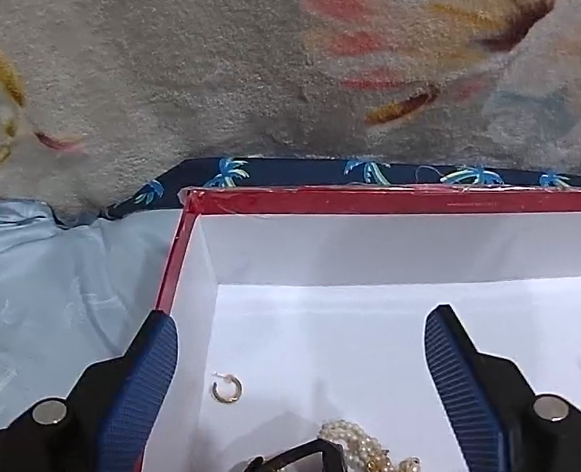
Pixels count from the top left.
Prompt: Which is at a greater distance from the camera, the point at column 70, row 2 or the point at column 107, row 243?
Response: The point at column 107, row 243.

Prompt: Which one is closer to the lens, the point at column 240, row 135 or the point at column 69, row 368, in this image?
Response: The point at column 69, row 368.

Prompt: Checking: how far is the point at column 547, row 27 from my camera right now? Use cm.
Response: 26.5 centimetres.

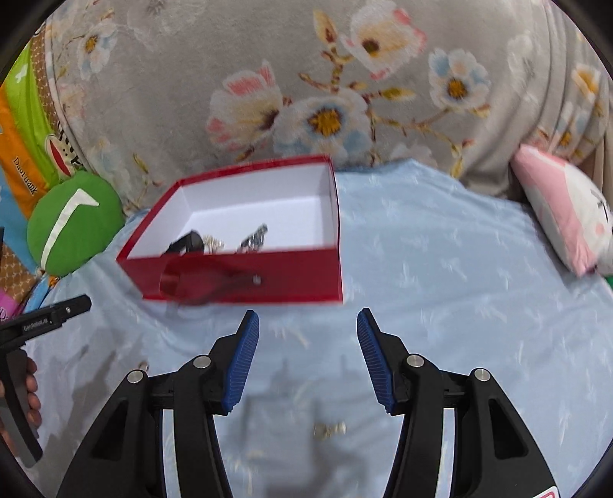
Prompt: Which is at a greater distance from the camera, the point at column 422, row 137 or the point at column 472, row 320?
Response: The point at column 422, row 137.

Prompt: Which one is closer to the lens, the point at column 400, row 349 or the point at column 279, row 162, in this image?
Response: The point at column 400, row 349.

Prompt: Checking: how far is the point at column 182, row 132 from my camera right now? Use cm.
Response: 43.0 centimetres.

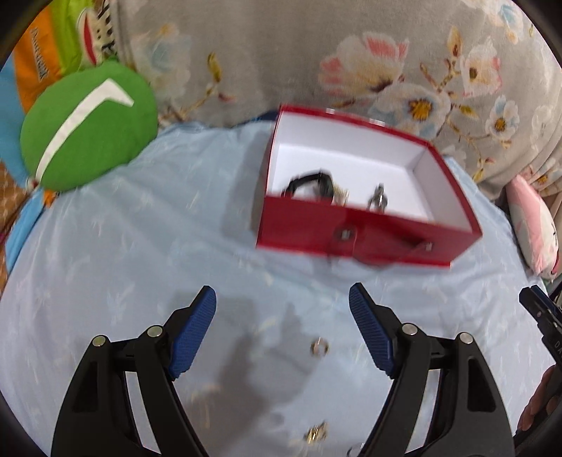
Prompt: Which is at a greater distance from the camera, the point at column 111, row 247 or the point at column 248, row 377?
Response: The point at column 111, row 247.

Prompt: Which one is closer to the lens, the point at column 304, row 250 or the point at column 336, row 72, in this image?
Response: The point at column 304, row 250.

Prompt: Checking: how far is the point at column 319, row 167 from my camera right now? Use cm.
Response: 37.9 centimetres.

